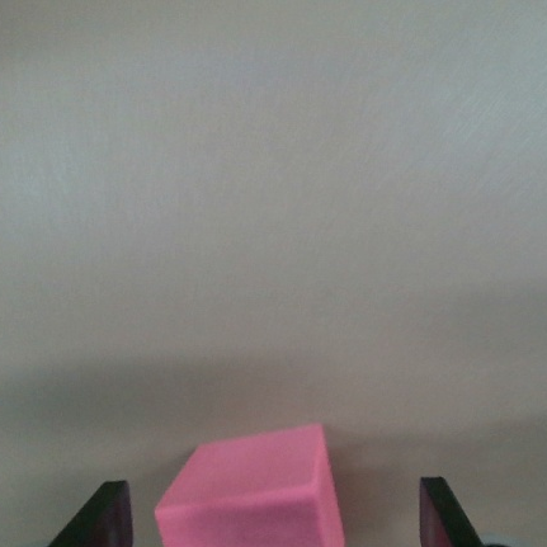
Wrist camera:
The red block at pixel (x=257, y=527) lies at roughly 17 cm from the camera.
